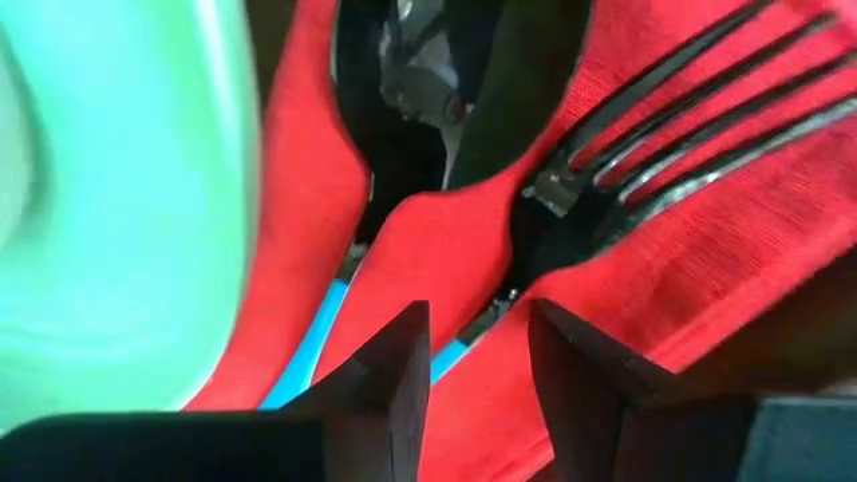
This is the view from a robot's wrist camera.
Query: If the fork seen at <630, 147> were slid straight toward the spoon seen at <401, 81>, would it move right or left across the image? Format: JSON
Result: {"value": "left"}
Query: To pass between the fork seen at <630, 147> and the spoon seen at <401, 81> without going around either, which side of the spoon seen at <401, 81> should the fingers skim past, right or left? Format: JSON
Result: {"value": "right"}
